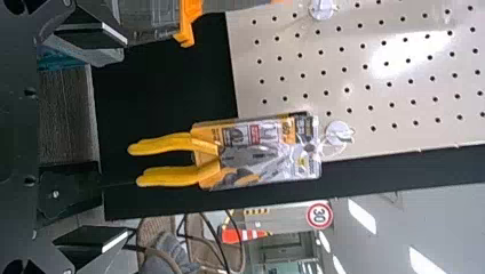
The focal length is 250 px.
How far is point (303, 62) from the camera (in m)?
0.352
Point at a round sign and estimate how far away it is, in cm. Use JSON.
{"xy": [318, 212], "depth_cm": 205.8}
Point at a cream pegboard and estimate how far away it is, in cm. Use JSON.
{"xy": [378, 67], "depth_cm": 34.4}
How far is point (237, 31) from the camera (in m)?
0.359
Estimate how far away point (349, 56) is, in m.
0.346
